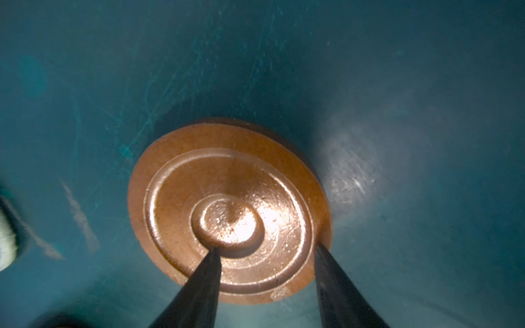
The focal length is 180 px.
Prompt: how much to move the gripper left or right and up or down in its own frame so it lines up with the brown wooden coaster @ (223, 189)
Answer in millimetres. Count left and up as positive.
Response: [+19, +32]

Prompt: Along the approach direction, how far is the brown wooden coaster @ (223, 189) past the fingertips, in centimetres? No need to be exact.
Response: 1

